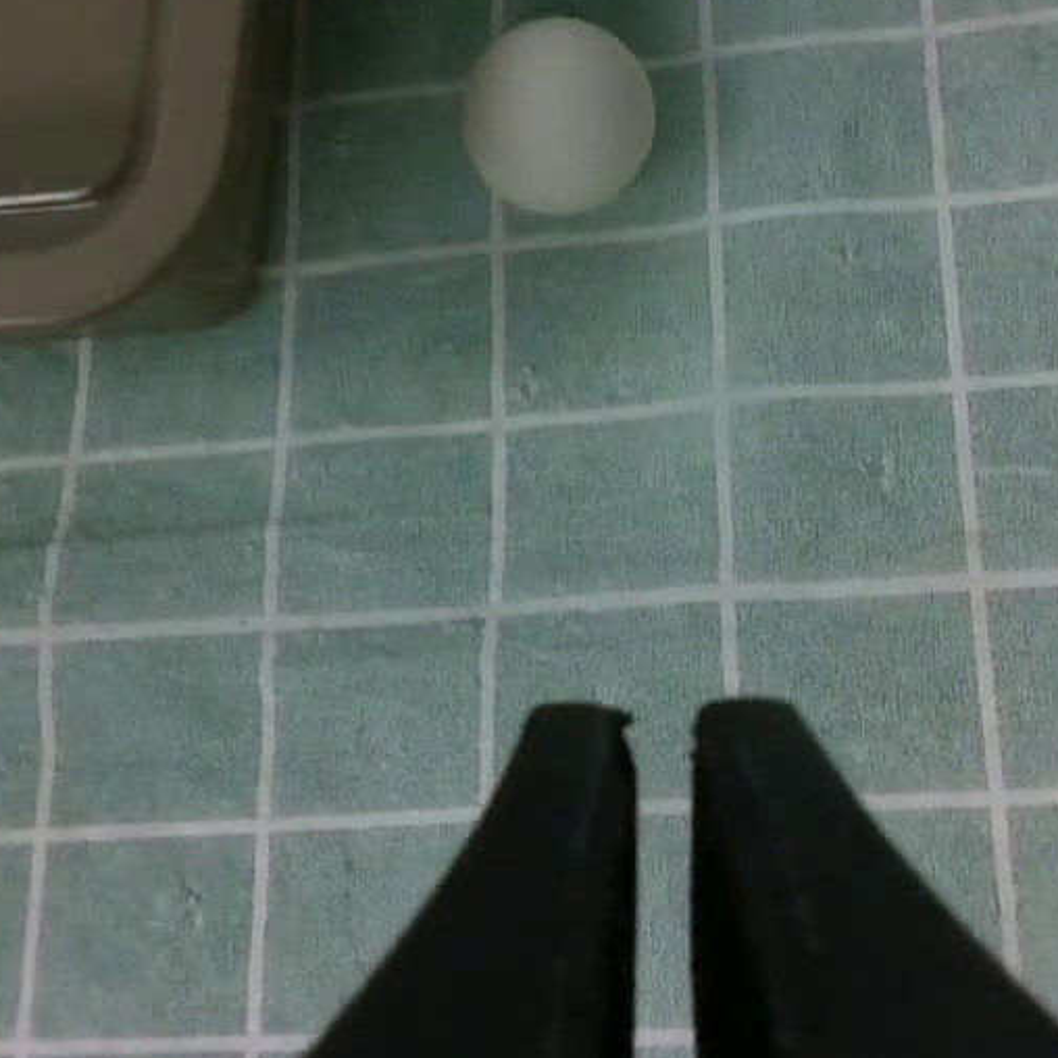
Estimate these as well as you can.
(1) please estimate depth for the plain ball at (559,115)
In mm, please. Format: JSON
Solution: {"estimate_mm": 381}
(2) In this image, is the plain ball at (559,115) narrower than 18 mm? Format: JSON
Solution: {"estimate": false}
